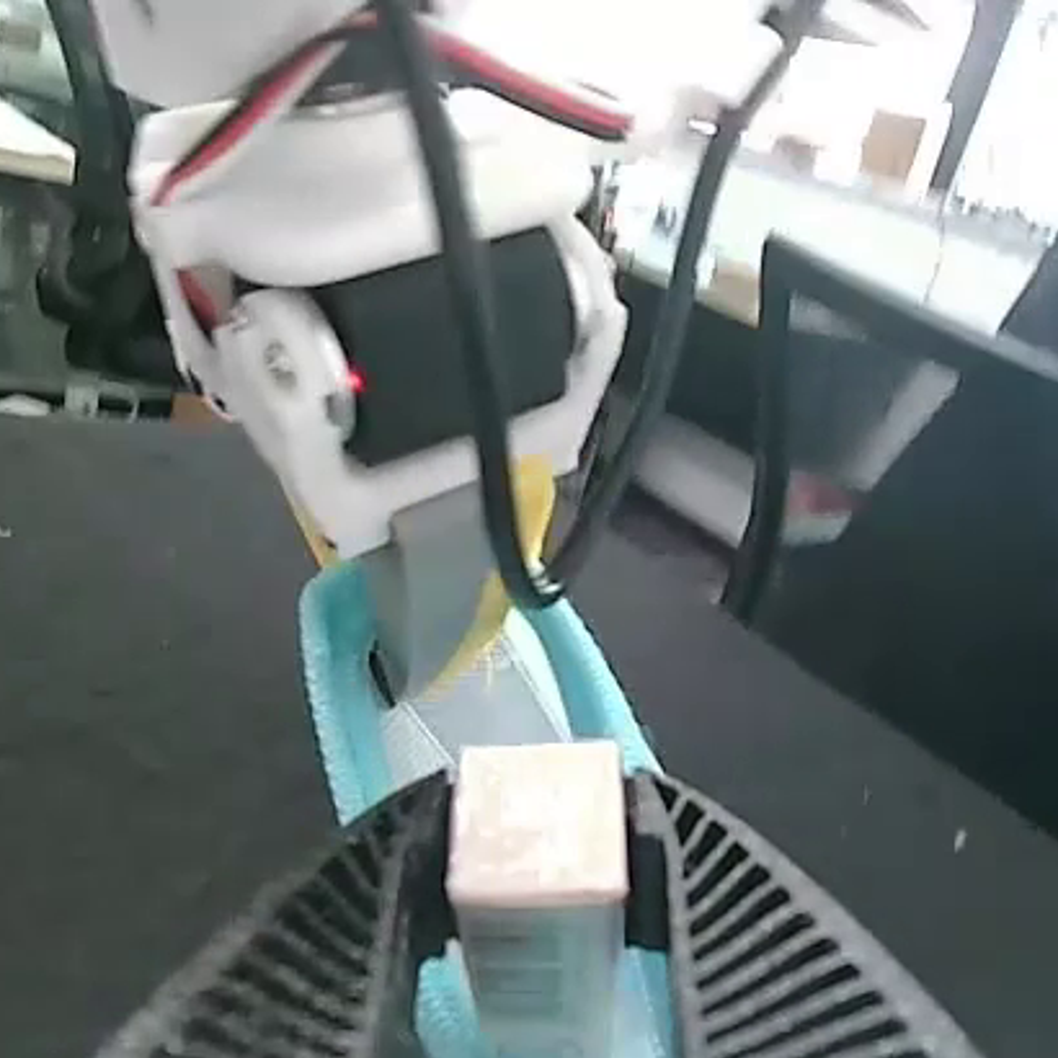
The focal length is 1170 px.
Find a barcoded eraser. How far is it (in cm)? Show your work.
Location: (535, 865)
Edge pixels: (456, 917), (624, 909)
Apparent span = √((624 − 456)² + (917 − 909)²) = 168 px
Real span ≈ 1.7 cm
Distance = focal length × real span ÷ apparent span = 1170 × 1.7 ÷ 168 = 11.8 cm
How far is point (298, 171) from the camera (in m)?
0.13
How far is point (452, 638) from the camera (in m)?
0.19
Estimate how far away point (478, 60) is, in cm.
13.2
